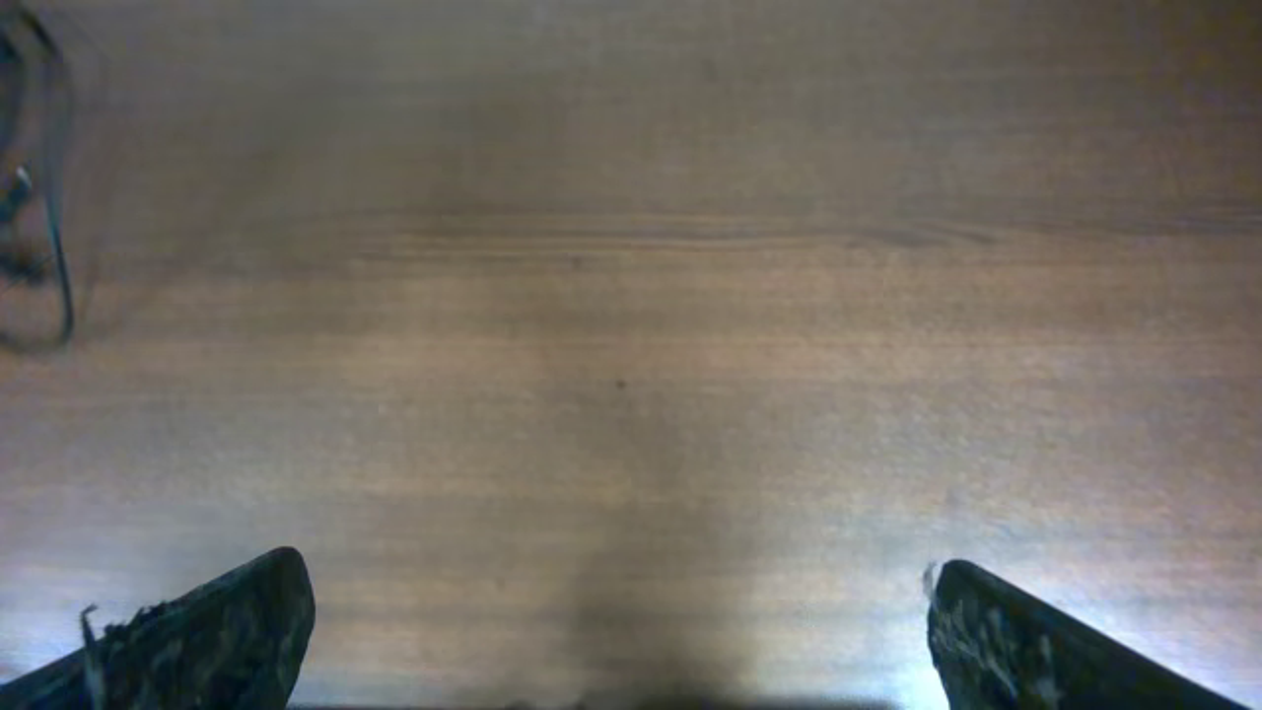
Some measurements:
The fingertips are 34.5 centimeters off the table.
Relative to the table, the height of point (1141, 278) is 0.0 centimeters.
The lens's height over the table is 44.5 centimeters.
